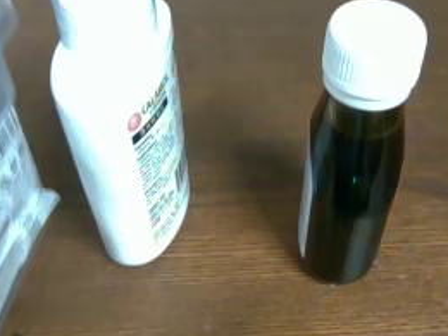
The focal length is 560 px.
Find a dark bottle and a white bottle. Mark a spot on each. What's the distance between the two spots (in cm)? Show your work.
Dark bottle: at (376, 40), depth ~ 16.3 cm
White bottle: at (112, 74), depth ~ 16.8 cm
Gap in the image plane ~ 7.9 cm
Depth gap = 16.8 - 16.3 = 0.5 cm
Distance = sqrt(gap in the image plane**2 + depth gap**2) = sqrt(7.9**2 + 0.5**2) = 7.9 cm
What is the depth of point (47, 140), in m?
0.281
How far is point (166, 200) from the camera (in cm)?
21.9
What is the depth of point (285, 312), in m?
0.231
